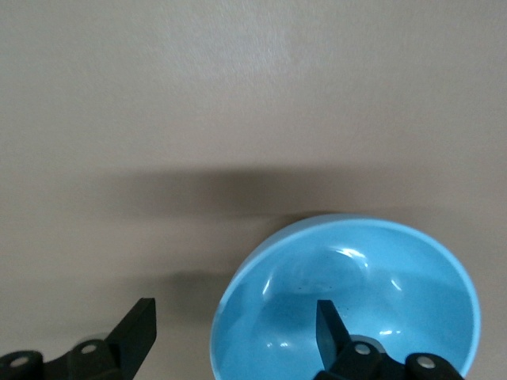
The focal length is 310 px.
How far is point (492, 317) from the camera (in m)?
0.211
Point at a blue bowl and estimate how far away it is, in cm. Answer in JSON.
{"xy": [400, 290], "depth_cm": 17.8}
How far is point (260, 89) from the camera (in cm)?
17.3
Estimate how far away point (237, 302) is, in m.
0.170
